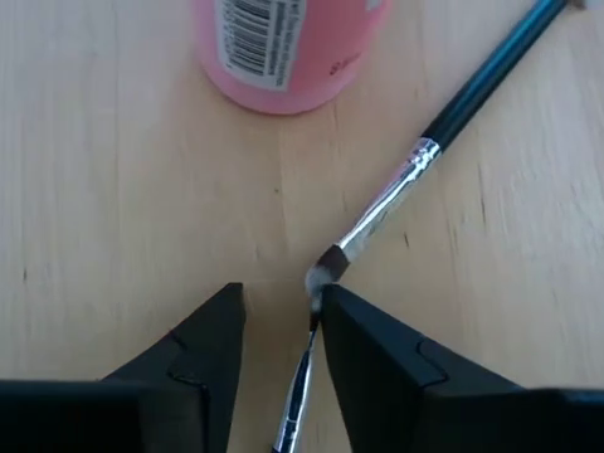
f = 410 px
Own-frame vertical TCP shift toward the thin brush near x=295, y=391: down
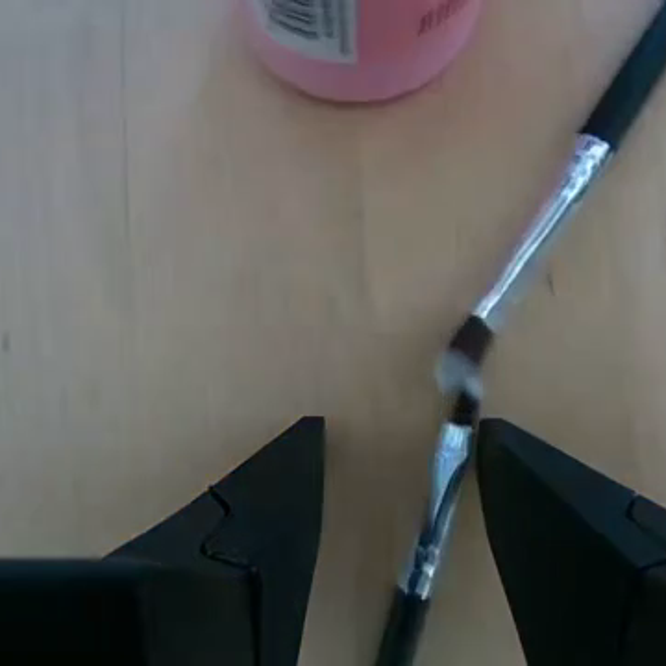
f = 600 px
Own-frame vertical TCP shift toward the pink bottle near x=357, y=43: up
